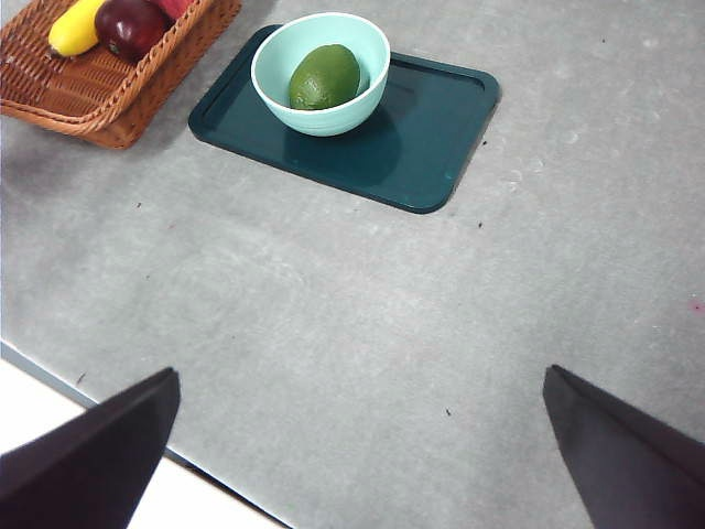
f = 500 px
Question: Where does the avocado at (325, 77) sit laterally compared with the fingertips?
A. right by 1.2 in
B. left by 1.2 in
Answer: B

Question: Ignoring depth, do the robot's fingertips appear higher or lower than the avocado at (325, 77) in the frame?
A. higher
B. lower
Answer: B

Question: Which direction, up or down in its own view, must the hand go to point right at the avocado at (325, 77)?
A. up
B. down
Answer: A

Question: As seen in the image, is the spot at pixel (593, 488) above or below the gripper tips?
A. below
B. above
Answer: A

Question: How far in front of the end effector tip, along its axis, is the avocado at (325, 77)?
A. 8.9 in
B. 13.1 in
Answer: B

